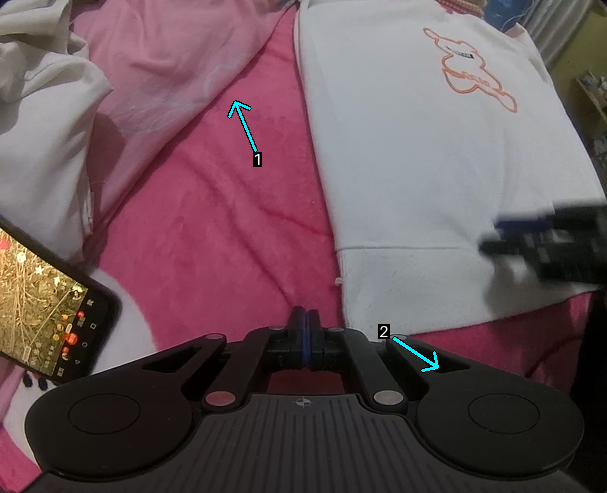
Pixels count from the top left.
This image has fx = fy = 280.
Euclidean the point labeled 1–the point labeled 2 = 20.6 cm
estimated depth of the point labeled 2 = 7.2 cm
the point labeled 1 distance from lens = 18.7 cm
